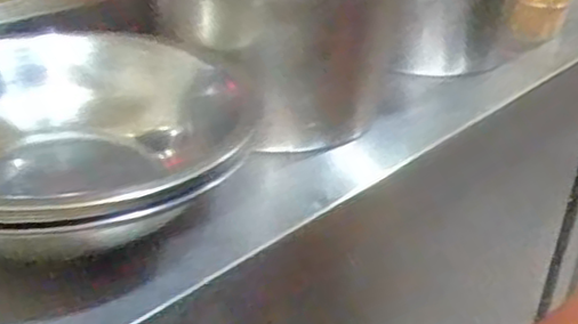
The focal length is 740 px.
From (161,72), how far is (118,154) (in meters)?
0.048

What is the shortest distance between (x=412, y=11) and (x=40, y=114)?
23.6 centimetres

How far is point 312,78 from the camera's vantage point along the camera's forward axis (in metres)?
0.373

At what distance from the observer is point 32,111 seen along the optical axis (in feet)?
1.175

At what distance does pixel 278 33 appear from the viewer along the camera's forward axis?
1.184 ft

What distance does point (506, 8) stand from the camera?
50.6 cm

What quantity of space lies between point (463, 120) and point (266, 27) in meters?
0.148

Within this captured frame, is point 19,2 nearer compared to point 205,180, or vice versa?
point 205,180

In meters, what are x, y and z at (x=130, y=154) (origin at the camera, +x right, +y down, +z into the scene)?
(-0.076, -0.004, 0.351)

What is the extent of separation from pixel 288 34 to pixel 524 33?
284 millimetres

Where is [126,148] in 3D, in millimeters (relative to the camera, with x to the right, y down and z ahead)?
(-78, -6, 352)

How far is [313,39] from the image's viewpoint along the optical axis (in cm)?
36.0

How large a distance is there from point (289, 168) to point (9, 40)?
157mm

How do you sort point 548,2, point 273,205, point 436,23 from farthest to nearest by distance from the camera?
point 548,2, point 436,23, point 273,205

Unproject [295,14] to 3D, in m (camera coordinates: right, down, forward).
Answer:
(0.003, -0.070, 0.349)

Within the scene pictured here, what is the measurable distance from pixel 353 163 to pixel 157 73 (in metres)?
0.112

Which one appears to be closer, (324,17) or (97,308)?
(97,308)

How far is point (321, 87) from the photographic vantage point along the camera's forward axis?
0.380m

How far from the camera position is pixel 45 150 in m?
0.353

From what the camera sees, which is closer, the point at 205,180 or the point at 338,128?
the point at 205,180

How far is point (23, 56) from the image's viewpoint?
370 mm

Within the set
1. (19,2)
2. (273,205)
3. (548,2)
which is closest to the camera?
(273,205)

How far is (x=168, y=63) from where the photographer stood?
0.371m
